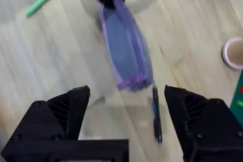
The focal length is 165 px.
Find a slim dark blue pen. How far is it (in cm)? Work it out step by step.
Pixel: (156, 118)
Endpoints: (153, 84), (159, 143)
Size in pixels = sqrt((159 - 153)^2 + (143 - 84)^2) = 59 px
True size ≈ 13.8 cm
Distance = focal length * true size / size in pixels = 165 * 13.8 / 59 = 38.6 cm
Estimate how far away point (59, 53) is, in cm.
38.1
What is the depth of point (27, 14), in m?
0.38
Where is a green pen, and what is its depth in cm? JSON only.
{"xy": [37, 6], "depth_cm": 37.9}
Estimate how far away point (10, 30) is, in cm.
37.5
